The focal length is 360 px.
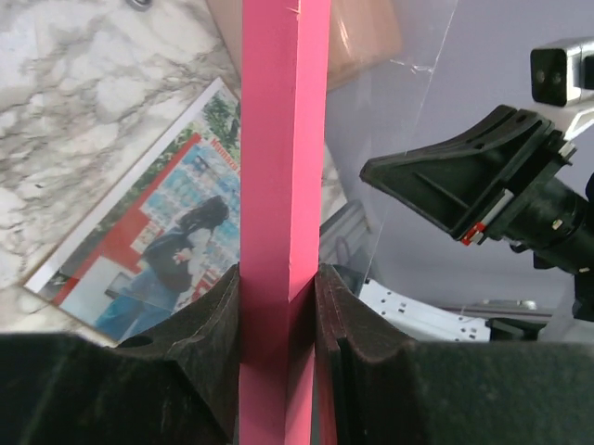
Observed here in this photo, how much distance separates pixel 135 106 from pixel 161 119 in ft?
0.12

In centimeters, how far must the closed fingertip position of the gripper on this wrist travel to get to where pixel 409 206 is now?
15.8

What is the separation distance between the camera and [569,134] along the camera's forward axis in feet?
0.81

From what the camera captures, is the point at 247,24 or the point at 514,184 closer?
the point at 247,24

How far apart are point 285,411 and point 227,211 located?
46.2 cm

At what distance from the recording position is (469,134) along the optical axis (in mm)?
276

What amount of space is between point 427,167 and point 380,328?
0.690ft

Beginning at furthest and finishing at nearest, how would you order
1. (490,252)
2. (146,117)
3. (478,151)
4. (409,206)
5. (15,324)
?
(490,252) > (146,117) > (15,324) > (409,206) > (478,151)

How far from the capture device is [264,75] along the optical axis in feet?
0.35

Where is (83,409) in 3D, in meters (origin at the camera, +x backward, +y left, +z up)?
(-0.038, 0.023, -0.019)

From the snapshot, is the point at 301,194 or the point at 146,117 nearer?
the point at 301,194

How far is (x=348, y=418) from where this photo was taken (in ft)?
0.21

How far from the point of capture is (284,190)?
11.2cm

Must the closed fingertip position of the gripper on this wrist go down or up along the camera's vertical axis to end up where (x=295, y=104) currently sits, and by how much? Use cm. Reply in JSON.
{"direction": "up", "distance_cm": 5.5}

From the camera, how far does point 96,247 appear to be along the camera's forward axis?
0.42 m

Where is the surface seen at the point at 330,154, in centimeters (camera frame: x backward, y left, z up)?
(-81.2, -7.0, 16.2)

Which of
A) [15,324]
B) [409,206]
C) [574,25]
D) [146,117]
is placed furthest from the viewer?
[574,25]

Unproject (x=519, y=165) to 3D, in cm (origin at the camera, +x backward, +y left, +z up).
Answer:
(-25.1, -15.3, 4.3)

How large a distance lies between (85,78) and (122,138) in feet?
0.26

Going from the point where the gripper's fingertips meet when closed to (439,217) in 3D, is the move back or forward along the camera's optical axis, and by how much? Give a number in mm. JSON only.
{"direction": "forward", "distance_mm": 125}

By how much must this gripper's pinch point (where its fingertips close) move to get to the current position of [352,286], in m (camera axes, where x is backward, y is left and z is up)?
(-0.408, -0.087, -0.072)

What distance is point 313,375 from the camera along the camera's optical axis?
0.445 feet

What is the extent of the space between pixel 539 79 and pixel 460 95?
41.0 centimetres

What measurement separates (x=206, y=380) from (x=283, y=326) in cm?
4.6

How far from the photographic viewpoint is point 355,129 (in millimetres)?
760

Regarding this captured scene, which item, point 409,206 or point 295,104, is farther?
point 409,206

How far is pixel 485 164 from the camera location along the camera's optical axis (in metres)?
0.26
